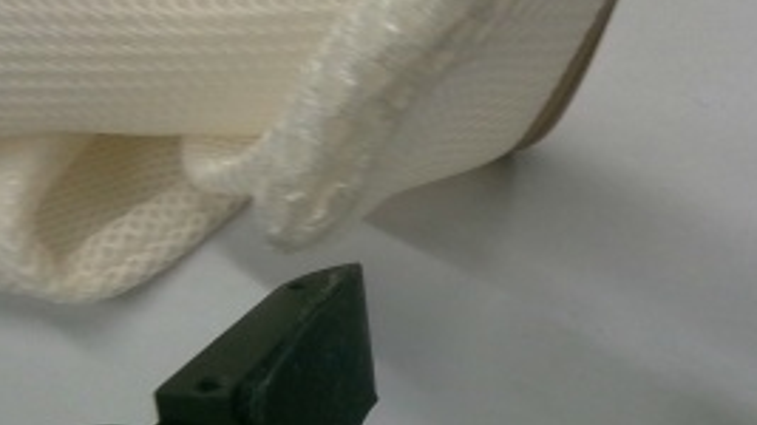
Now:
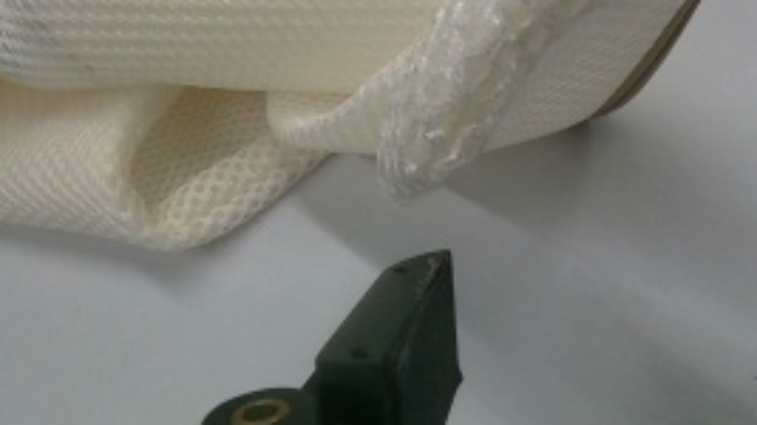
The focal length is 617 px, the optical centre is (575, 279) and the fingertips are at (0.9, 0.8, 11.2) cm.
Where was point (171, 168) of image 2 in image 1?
[84, 217]
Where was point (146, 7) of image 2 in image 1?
[41, 55]
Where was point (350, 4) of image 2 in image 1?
[257, 48]
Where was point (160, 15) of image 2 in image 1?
[57, 64]
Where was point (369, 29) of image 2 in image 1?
[280, 71]
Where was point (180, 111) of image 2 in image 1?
[92, 158]
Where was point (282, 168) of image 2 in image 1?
[201, 213]
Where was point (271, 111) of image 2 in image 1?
[186, 155]
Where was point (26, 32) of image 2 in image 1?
out of view
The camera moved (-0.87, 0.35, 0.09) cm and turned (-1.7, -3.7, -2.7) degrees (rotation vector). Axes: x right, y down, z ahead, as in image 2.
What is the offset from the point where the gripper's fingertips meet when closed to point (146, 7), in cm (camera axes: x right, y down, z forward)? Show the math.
In image 1: (41, 55)
Lens distortion: small
Without the rotation = (41, 55) rotated by (1.7, 3.7, 2.7) degrees = (112, 23)
Shift in x = 112 - 146 = -34 px
Pixels from centre = 112 - 575 = -463 px
Depth = (focal length * move right - pixels from centre * move ahead) / shift = (617 * (-0.87) - (-463) * 0.09) / (-34) = (-536.79 - (-41.67)) / (-34) = -495.12 / (-34) = 14.6 cm
Right of the camera ~ -10.3 cm
Down from the camera ~ -6.5 cm
From the fingertips = (right, down, depth) - fingertips = (-10.3, -6.5, 14.6) - (0.9, 0.8, 11.2) = (-11.2, -7.3, 3.4) cm
Between the fingers? no
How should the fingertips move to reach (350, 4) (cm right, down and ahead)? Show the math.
In image 1: (257, 48)
Lens distortion: small
Without the rotation = (257, 48) rotated by (1.7, 3.7, 2.7) degrees = (314, 21)
Shift in x = 314 - 350 = -36 px
Pixels from centre = 314 - 575 = -261 px
Depth = (focal length * move right - pixels from centre * move ahead) / shift = (617 * (-0.87) - (-261) * 0.09) / (-36) = (-536.79 - (-23.49)) / (-36) = -513.3 / (-36) = 14.3 cm
Right of the camera = (x - centre x) * depth / focal length = (350 - 575) * 14.3 / 617 = -5.2 cm
Down from the camera = (y - centre y) * depth / focal length = (4 - 279) * 14.3 / 617 = -6.4 cm
From the fingertips = (right, down, depth) - fingertips = (-5.2, -6.4, 14.3) - (0.9, 0.8, 11.2) = (-6.1, -7.2, 3.1) cm
Between the fingers? no
